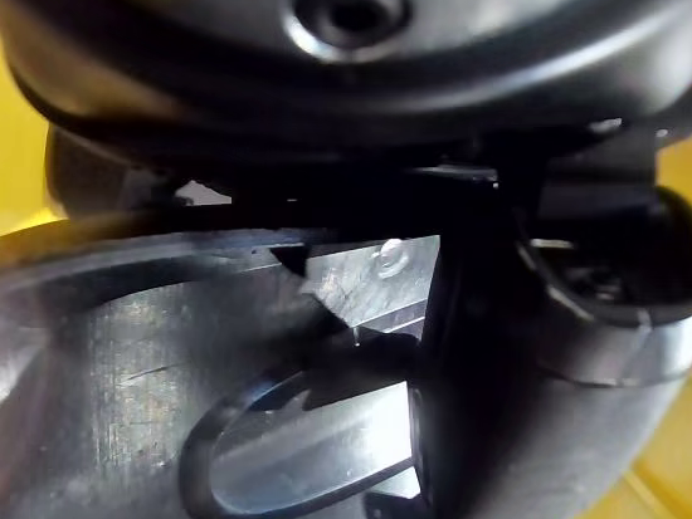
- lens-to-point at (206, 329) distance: 8.2 cm
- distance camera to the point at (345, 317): 9.7 cm
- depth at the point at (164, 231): 6.9 cm
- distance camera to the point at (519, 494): 7.0 cm
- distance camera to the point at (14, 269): 6.1 cm
